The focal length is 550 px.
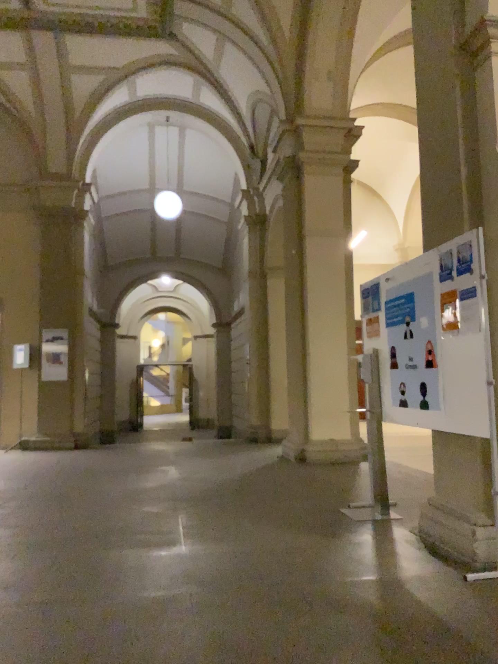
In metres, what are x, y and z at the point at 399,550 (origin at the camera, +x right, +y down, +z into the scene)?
(0.95, 1.41, 3.48)

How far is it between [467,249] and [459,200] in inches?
13.8

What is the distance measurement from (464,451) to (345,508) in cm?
142

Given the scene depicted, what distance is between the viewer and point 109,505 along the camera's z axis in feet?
15.7

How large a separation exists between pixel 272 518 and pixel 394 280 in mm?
2078

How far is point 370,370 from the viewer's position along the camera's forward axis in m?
4.87

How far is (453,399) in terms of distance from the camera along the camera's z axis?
11.6 ft

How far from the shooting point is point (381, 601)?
2691mm

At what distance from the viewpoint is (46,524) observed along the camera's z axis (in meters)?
4.25

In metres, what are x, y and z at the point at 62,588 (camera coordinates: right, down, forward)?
(-0.98, 1.40, 2.94)

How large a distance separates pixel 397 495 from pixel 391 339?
4.97 feet

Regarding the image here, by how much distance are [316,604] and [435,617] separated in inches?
21.5

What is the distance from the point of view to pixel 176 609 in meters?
2.65

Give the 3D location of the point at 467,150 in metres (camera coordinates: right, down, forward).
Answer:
(1.39, -1.11, 3.52)

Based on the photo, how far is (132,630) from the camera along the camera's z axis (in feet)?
8.03

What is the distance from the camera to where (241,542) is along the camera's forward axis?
12.2 feet

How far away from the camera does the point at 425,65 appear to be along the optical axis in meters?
3.95
